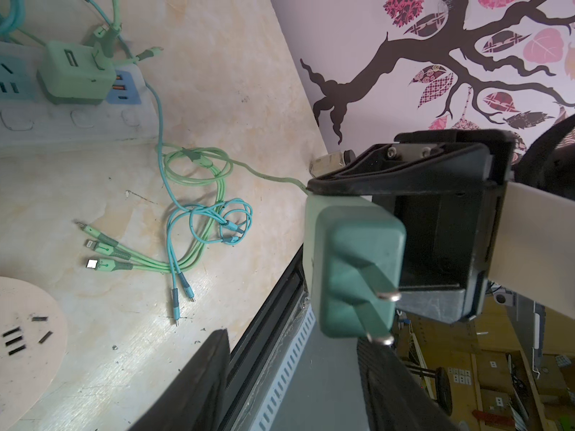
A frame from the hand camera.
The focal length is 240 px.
> Seen from the camera, which is farther off, point <295, 55> or the strip seen at <36, 126>?
A) the strip seen at <36, 126>
B) point <295, 55>
B) point <295, 55>
> Checking: how far is point <272, 102> from my camera right now?
A) 31.6 cm
B) 52.8 cm
B) 52.8 cm
> Compute the depth of point <546, 150> in camera coordinates.
A) 22.4 cm
B) 15.1 cm
B) 15.1 cm
> From where the camera stands, is point <224, 239> or point <142, 281> closer?
A) point <224, 239>
B) point <142, 281>
B) point <142, 281>
